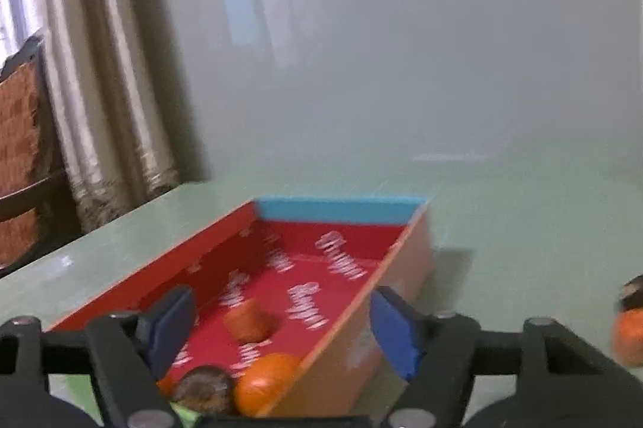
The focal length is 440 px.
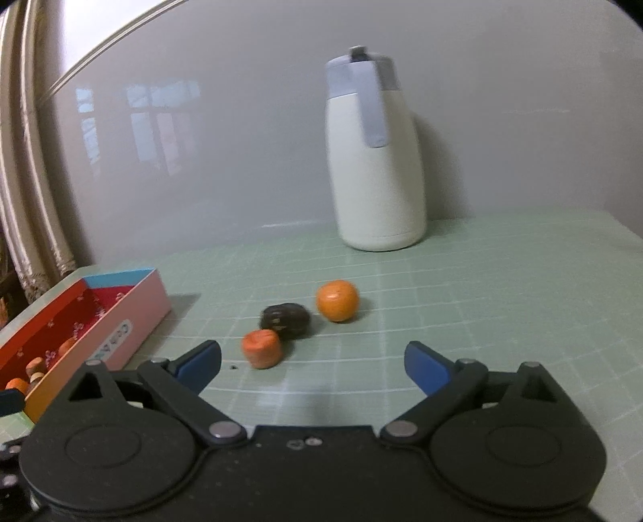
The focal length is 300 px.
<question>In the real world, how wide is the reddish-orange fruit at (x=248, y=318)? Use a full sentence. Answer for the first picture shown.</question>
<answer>The reddish-orange fruit at (x=248, y=318) is approximately 0.033 m in width.</answer>
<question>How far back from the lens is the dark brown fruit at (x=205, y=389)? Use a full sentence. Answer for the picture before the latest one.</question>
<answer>The scene depth at the dark brown fruit at (x=205, y=389) is 0.211 m.</answer>
